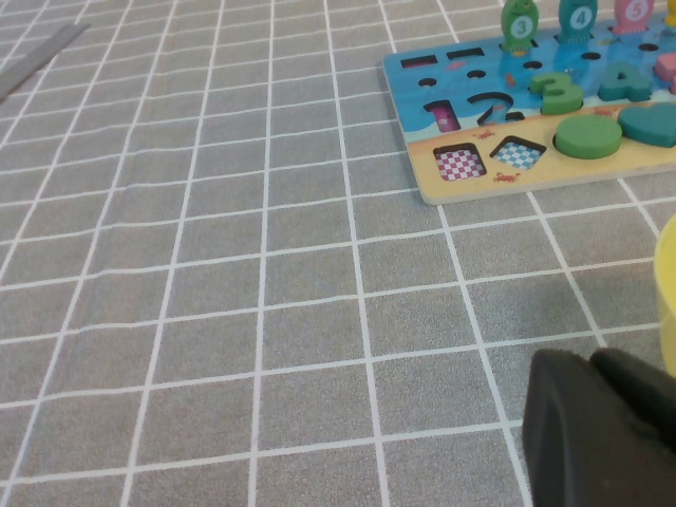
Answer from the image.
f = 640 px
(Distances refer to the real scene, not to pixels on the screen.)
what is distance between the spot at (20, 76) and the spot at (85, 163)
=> About 0.192 m.
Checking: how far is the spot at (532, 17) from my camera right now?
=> About 0.456 m.
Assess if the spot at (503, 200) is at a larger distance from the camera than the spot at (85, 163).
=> No.
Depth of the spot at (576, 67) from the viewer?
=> About 0.440 m.
